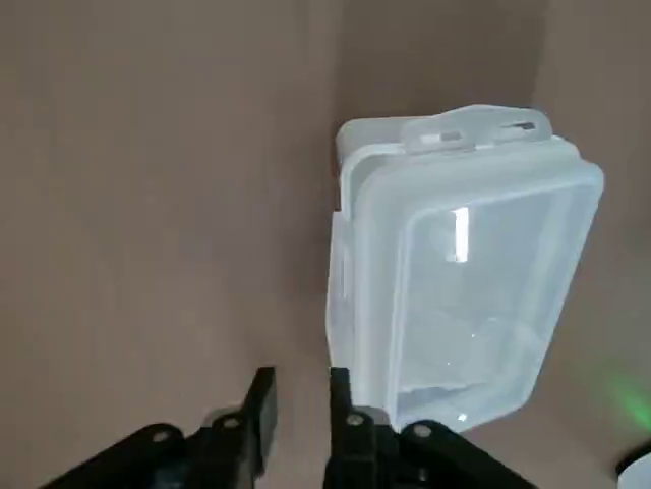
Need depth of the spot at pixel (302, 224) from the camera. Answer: About 375 mm.
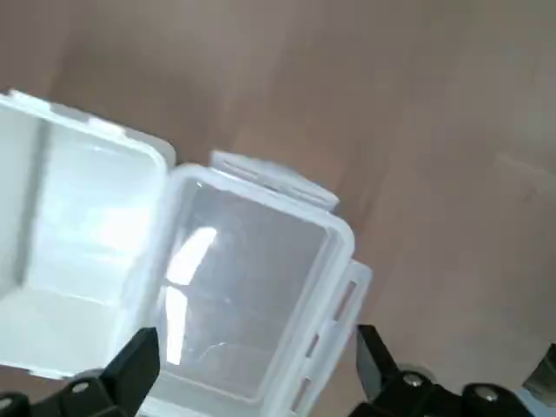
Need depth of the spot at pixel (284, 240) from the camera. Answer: About 393 mm.
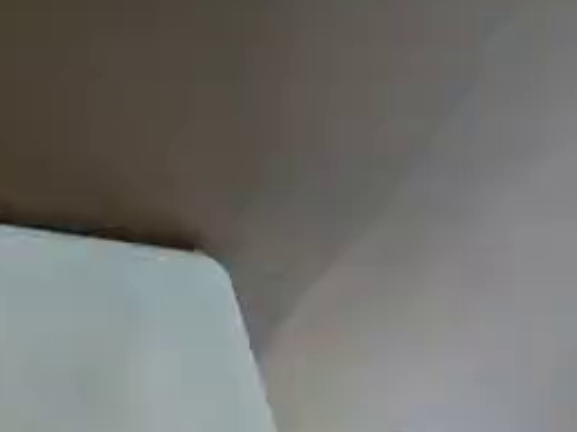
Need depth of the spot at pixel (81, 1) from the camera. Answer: About 183 mm.
